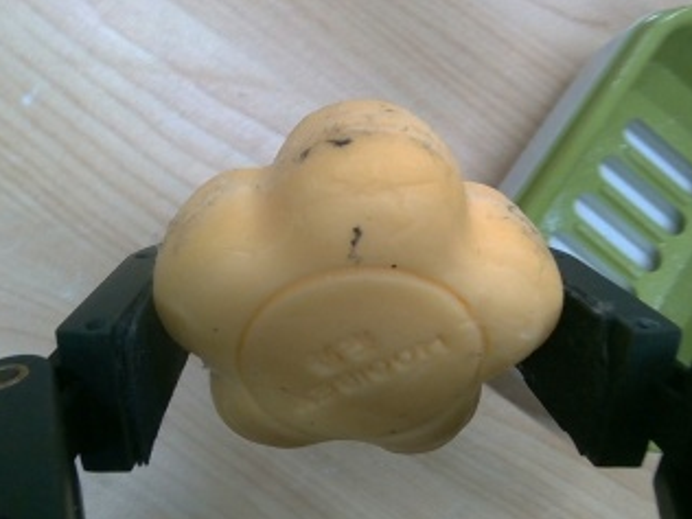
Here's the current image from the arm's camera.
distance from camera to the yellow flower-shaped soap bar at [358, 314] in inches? 2.4 inches
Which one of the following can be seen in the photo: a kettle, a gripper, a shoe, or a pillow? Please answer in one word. Gripper
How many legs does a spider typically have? A spider typically has eight legs.
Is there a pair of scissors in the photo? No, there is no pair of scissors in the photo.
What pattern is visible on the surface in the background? The background surface has a light wood-grain pattern.
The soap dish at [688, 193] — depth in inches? 7.3 inches
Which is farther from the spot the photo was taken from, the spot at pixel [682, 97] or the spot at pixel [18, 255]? the spot at pixel [682, 97]
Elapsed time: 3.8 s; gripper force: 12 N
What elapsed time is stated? 3.8 s
